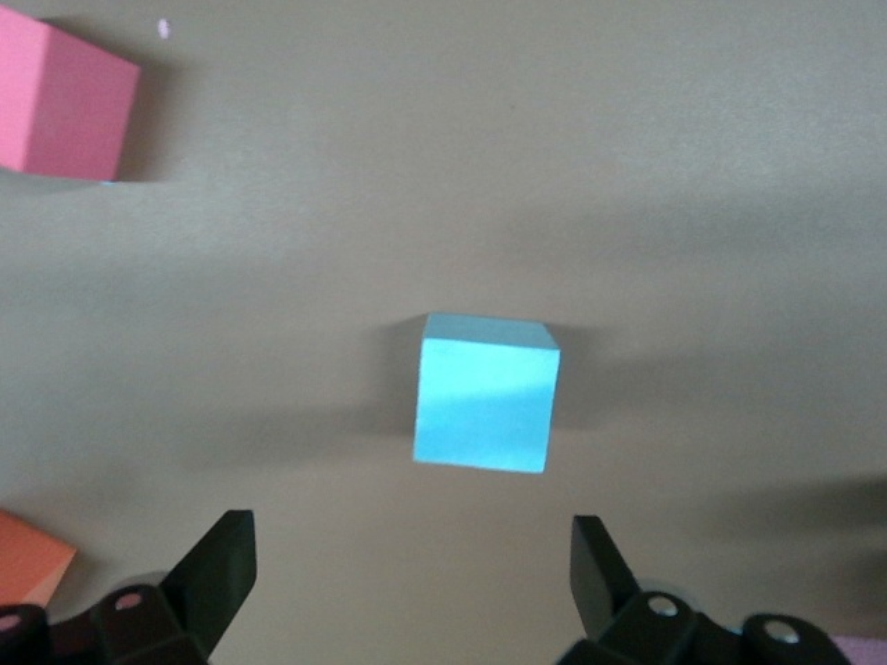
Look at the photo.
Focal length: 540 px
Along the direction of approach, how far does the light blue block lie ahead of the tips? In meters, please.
Around 0.077 meters.
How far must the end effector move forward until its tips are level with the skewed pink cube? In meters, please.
Around 0.076 meters.
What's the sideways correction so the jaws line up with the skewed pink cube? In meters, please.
Left: 0.152 meters.
